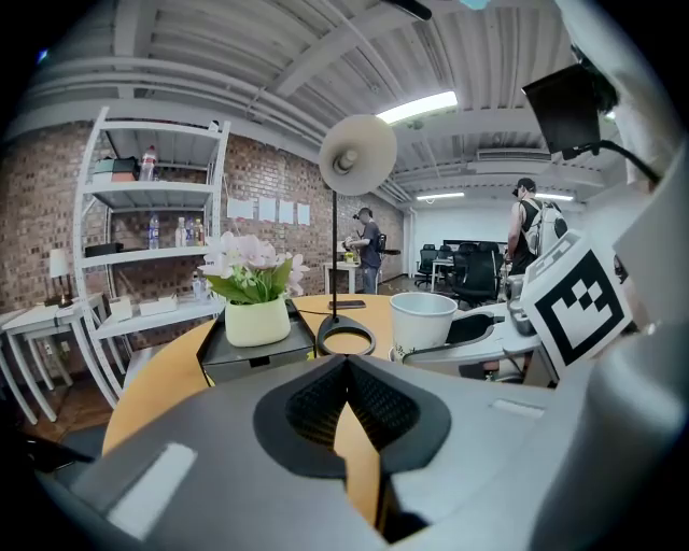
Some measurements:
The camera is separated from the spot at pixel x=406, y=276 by 537 centimetres.
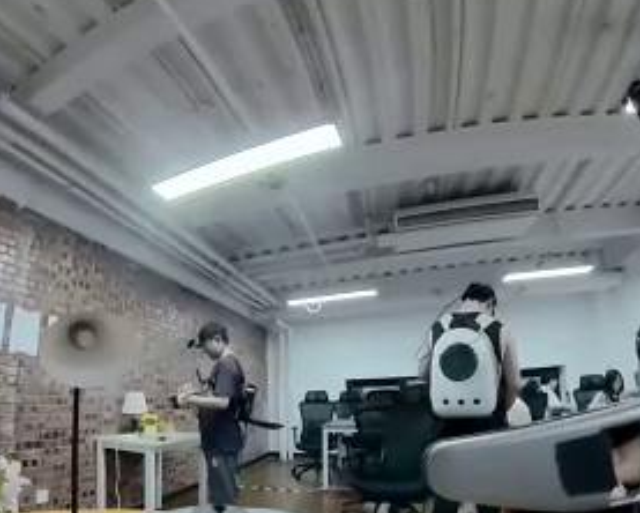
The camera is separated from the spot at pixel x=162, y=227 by 284 centimetres.
